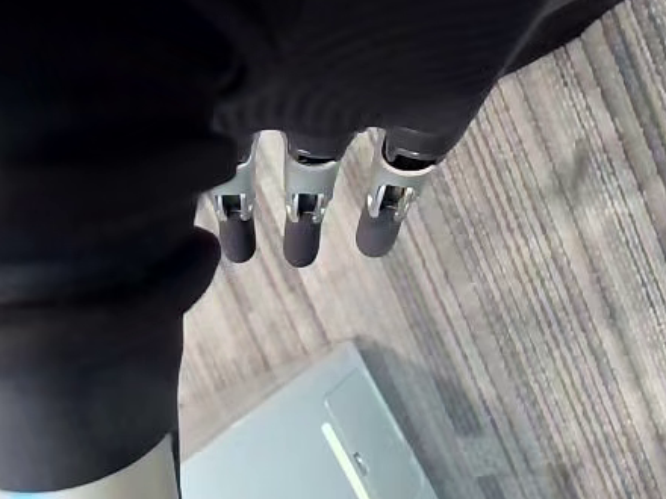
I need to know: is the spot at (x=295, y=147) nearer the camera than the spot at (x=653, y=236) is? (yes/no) yes
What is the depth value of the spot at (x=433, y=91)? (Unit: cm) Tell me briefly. It's roughly 7.8 cm from the lens.
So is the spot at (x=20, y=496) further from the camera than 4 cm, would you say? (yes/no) yes
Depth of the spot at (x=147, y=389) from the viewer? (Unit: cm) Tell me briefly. Around 5.9 cm.
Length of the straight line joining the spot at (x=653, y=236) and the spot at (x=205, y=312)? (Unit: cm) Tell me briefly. That's roughly 52.5 cm.
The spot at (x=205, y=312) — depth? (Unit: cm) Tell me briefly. Looks like 65.2 cm.
